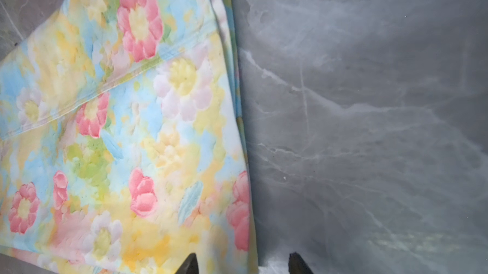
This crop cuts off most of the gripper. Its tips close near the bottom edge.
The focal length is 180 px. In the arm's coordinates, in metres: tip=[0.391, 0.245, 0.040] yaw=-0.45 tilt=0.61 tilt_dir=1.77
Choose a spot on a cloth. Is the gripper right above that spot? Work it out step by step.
Cloth: at (119, 181)
Spot straight below the gripper: (248, 253)
Error right in the image ≈ -0.110 m
Error up in the image ≈ 0.032 m
Image right, in the arm's axes = (cos(yaw), sin(yaw)) = (cos(-0.45), sin(-0.45)) = (0.900, -0.435)
Image up, in the arm's axes = (-sin(yaw), cos(yaw)) = (0.435, 0.900)
Move = error right × image right + error up × image up = -0.110 × (0.900, -0.435) + 0.032 × (0.435, 0.900) = (-0.085, 0.077) m
Target = tip + move = (0.391, 0.245) + (-0.085, 0.077) = (0.306, 0.322) m
Distance to move = √((-0.085)² + 0.077²) = 0.115 m
Lined up (within 0.02 m)? 0.115 ≥ 0.02, so no
